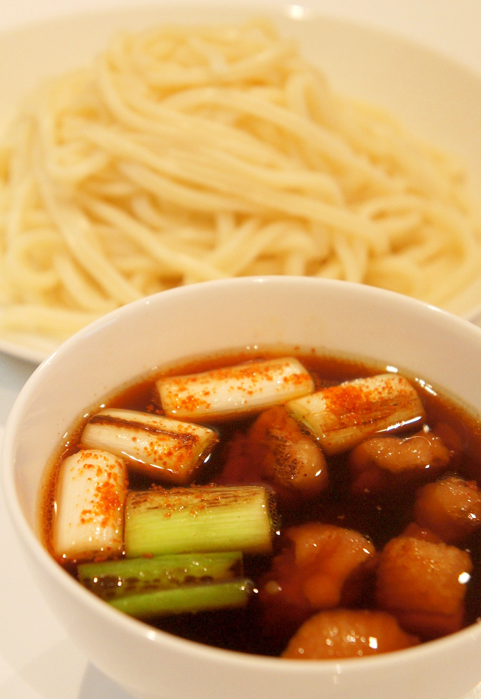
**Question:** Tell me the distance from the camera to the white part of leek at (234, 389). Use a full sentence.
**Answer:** The white part of leek at (234, 389) is at a depth of 27 centimeters.

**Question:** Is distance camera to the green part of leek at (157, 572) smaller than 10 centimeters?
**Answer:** No.

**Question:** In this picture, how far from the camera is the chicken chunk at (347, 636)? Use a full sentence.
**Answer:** Looking through the camera, the chicken chunk at (347, 636) is about 20 centimeters away.

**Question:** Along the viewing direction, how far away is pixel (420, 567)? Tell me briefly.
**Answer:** From the lens, pixel (420, 567) is about 22 centimeters away.

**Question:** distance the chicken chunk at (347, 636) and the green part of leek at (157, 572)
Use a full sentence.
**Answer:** The distance separating the chicken chunk at (347, 636) and the green part of leek at (157, 572) is roughly 5 centimeters.

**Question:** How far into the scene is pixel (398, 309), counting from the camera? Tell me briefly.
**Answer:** The range from the camera to pixel (398, 309) is 26 centimeters.

